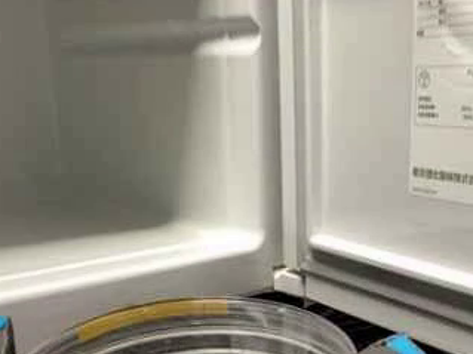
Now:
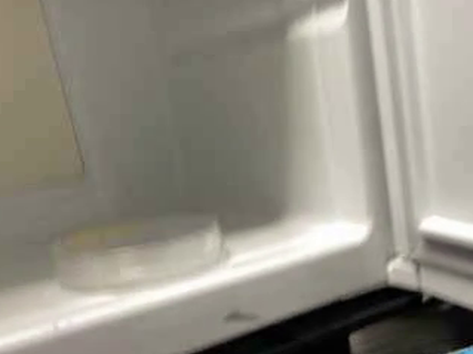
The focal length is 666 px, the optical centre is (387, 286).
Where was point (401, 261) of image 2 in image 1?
[288, 270]
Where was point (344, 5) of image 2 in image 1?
[258, 36]
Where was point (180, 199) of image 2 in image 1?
[56, 191]
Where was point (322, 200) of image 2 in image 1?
[216, 209]
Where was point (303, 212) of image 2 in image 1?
[194, 218]
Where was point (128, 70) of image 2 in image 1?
[16, 58]
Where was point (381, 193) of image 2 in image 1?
[275, 208]
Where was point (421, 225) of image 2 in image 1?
[311, 240]
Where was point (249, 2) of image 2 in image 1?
[158, 15]
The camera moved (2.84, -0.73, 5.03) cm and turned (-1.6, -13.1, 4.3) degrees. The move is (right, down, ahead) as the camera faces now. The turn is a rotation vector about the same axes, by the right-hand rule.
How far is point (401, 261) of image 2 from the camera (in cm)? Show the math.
Match in image 1: (288, 270)
Lens distortion: small
Without the rotation = (288, 270) rotated by (1.6, 13.1, -4.3) degrees = (439, 253)
Parallax in x = 439 - 401 = 38 px
Pixels from centre = 439 - 387 = 52 px
Depth = (focal length * move right - pixels from centre * move ahead) / parallax = (666 * 2.84 - 52 * 5.03) / 38 = (1891.44 - 261.56) / 38 = 1629.88 / 38 = 42.9 cm
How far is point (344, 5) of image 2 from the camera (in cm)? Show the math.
Match in image 1: (258, 36)
Lens distortion: small
Without the rotation = (258, 36) rotated by (1.6, 13.1, -4.3) degrees = (392, 25)
Parallax in x = 392 - 344 = 48 px
Pixels from centre = 392 - 387 = 5 px
Depth = (focal length * move right - pixels from centre * move ahead) / parallax = (666 * 2.84 - 5 * 5.03) / 48 = (1891.44 - 25.15) / 48 = 1866.29 / 48 = 38.9 cm
